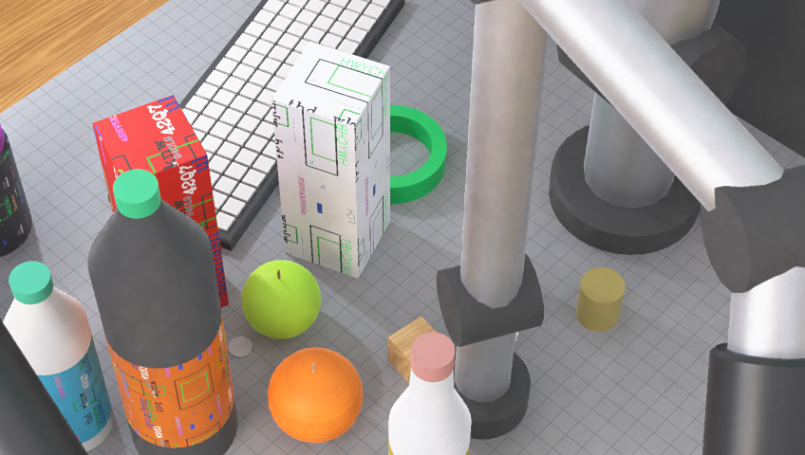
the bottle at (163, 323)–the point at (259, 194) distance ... 34 centimetres
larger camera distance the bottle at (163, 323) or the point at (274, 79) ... the point at (274, 79)
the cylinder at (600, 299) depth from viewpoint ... 130 centimetres
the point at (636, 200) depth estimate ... 136 centimetres
